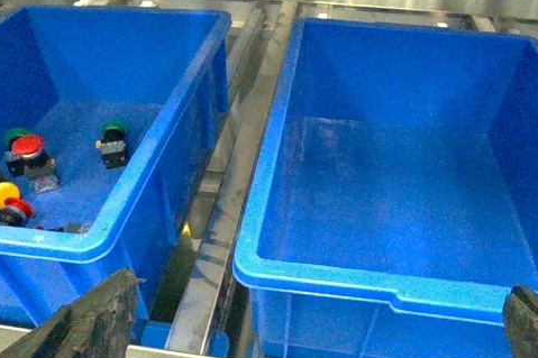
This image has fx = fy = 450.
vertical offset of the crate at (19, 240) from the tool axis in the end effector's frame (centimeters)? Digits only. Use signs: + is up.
-13.3
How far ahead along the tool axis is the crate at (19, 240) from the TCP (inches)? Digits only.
7.8
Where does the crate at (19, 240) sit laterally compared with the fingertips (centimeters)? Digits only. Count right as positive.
-20.5
